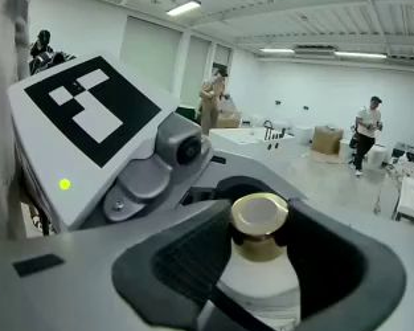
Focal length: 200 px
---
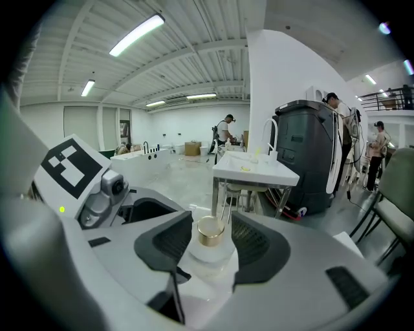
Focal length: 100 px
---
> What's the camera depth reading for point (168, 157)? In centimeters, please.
That's 297 cm.
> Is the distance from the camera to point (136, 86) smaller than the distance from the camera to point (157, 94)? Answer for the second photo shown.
Yes
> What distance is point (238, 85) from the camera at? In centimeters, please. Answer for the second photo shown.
The depth is 265 cm.
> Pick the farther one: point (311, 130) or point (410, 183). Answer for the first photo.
Point (311, 130) is further.
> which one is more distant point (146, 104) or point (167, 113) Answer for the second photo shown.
Point (167, 113), by depth.
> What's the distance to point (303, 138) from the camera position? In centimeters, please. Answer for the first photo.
Somewhere near 538 cm.
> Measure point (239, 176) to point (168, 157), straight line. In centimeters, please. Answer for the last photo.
Close to 288 cm.
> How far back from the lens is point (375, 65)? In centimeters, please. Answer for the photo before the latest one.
It's about 339 cm away.
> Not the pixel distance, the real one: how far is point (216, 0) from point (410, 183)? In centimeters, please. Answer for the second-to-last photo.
The distance is about 411 cm.
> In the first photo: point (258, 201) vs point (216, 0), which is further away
Point (216, 0) is the farther one.
